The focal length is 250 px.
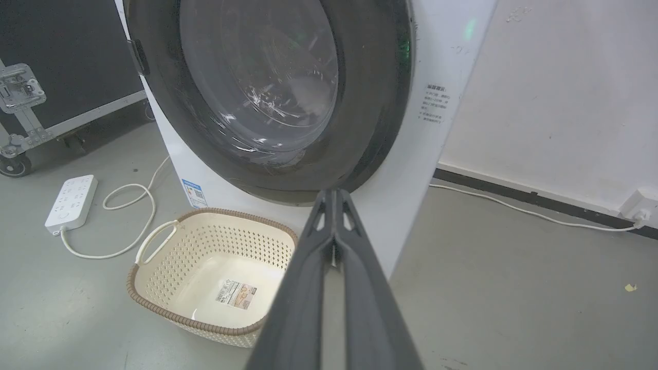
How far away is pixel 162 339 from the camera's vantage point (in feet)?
1.663

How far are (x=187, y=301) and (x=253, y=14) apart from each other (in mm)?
597

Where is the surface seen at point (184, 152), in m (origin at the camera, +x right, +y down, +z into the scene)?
(-0.343, -0.073, 0.604)

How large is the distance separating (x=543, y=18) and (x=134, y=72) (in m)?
1.432

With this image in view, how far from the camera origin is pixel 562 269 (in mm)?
665

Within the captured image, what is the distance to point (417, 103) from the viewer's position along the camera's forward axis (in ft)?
1.049

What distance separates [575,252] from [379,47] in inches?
34.83

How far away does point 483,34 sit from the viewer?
0.254 m

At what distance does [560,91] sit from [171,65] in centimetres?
93.6

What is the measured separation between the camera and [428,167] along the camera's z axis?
0.364 metres

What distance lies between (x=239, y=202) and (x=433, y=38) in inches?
20.82

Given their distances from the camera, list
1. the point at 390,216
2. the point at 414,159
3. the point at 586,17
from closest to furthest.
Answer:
the point at 414,159 → the point at 390,216 → the point at 586,17

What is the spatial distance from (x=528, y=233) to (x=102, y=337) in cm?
114.6

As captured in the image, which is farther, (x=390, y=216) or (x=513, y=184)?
(x=513, y=184)

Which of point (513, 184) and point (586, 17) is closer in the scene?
point (586, 17)

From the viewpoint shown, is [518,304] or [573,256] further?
[573,256]

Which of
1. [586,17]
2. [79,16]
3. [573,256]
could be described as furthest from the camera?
[79,16]

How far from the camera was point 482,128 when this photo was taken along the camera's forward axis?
2.596 ft

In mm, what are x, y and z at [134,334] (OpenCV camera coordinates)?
(-404, 321, 511)

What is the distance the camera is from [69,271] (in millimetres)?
615

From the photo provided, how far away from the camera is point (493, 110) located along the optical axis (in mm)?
751

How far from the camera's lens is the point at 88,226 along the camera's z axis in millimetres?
727

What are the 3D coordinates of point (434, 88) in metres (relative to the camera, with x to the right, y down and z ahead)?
(0.131, -0.115, 0.301)
